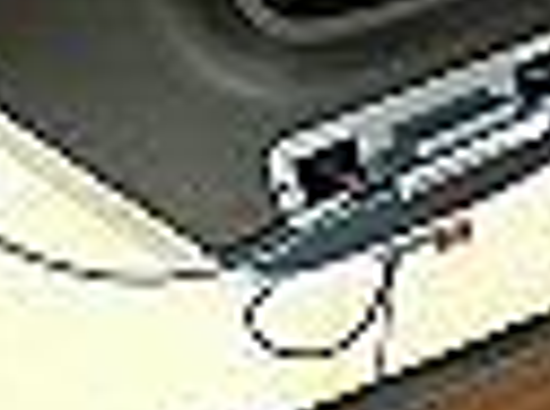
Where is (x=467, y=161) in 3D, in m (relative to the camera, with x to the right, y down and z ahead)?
(0.109, -0.025, 0.439)

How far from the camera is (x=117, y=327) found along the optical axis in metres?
0.788

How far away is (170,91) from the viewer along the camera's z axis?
402 millimetres

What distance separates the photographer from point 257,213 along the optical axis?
17.01 inches

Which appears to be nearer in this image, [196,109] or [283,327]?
[196,109]

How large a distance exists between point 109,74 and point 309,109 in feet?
0.342

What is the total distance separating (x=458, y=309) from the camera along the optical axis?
95.1 cm

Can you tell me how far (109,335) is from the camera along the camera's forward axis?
2.585ft

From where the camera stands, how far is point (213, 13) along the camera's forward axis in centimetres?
39.3

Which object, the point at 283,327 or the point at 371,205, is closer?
the point at 371,205

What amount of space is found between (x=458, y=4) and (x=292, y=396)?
55.5cm

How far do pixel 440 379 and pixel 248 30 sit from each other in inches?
26.71

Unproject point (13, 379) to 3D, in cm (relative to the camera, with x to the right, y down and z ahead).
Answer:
(-23.0, 15.6, 76.7)

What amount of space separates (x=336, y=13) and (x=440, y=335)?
2.060 ft

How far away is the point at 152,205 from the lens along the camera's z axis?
16.17 inches

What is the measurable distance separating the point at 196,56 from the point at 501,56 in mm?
193

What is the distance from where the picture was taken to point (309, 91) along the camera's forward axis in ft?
1.397

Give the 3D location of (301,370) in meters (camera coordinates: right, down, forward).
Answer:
(0.032, 0.184, 0.897)

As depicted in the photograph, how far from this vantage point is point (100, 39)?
0.387 m

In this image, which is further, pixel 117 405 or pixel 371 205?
pixel 117 405

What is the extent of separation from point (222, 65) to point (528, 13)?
0.665 ft
